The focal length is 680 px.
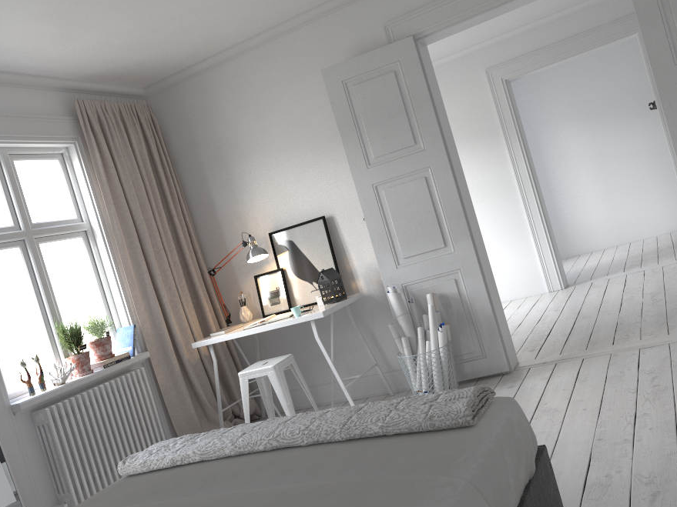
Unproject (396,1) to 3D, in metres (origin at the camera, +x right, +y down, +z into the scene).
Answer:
(0.39, -1.70, 4.59)

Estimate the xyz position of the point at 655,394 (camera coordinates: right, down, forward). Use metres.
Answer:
(1.58, 0.70, 3.40)

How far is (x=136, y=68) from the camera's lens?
4.94 metres

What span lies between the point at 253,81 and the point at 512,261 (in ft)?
12.4

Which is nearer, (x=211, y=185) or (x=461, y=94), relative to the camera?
(x=211, y=185)

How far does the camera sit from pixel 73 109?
4834mm

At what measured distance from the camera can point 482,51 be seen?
7353 mm

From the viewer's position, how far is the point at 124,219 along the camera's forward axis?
4.84 meters

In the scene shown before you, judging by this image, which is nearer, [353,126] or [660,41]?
[660,41]

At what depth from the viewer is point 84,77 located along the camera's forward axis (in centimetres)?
481

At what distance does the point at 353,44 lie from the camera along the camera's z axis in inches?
187

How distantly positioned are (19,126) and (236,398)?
2.45 m

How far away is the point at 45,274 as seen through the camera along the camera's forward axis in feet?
14.4

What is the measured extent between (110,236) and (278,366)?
1.52 m

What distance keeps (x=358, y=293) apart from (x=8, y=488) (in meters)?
2.50

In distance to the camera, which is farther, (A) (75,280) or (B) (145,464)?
(A) (75,280)

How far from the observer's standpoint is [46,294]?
170 inches

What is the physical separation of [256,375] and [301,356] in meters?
0.85

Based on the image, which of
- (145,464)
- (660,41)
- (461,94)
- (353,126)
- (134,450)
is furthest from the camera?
(461,94)

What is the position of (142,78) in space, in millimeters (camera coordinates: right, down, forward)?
(-1490, -1332, 5199)

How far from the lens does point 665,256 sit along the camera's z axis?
24.7ft

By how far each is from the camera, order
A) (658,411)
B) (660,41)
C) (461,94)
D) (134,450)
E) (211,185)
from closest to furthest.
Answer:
(658,411) → (660,41) → (134,450) → (211,185) → (461,94)

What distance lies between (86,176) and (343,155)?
180 cm
